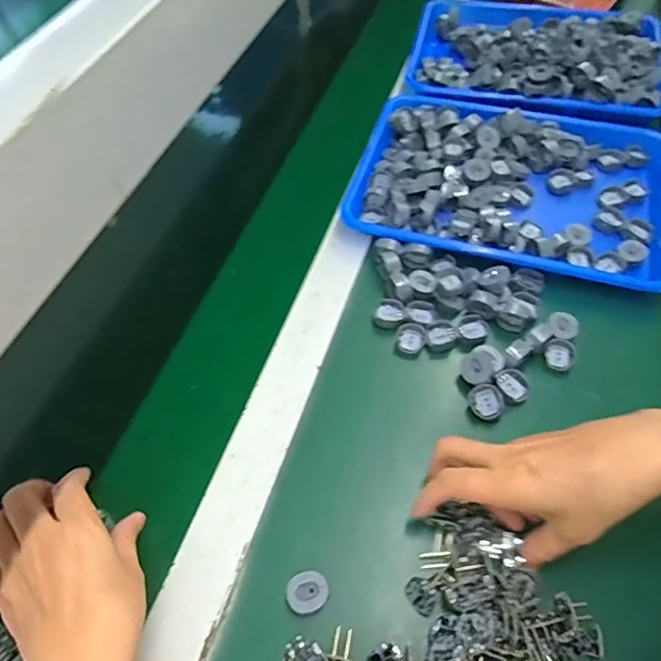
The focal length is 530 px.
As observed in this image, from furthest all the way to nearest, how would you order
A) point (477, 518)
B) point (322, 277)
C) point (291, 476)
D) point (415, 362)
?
point (322, 277) > point (415, 362) > point (291, 476) > point (477, 518)

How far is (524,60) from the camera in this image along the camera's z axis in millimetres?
650

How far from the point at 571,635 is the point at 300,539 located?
193mm

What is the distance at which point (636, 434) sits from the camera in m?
0.32

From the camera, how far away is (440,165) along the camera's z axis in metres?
0.58

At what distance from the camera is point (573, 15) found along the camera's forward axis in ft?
2.45

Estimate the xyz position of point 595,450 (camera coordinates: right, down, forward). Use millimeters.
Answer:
(160, 73, 319)

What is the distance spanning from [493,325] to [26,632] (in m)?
0.42

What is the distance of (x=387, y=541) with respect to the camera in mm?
409

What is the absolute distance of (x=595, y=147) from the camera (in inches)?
24.21

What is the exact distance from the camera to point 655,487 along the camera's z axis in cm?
30.5

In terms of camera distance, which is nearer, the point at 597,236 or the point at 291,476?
the point at 291,476

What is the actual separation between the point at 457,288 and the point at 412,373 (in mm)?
94

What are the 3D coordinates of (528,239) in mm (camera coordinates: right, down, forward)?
(200, -92, 536)

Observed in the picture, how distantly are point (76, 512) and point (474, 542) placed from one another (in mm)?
275

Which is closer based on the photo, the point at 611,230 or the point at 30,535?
the point at 30,535

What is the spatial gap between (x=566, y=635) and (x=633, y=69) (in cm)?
64.9

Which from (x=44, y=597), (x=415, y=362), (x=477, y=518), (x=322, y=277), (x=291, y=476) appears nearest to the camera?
(x=44, y=597)

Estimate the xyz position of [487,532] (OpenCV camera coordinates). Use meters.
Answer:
(0.113, 0.146, 0.381)

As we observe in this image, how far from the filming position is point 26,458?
70.8 cm

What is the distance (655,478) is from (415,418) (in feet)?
0.62

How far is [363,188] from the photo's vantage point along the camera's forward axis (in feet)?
1.87

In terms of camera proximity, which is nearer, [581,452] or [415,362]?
[581,452]
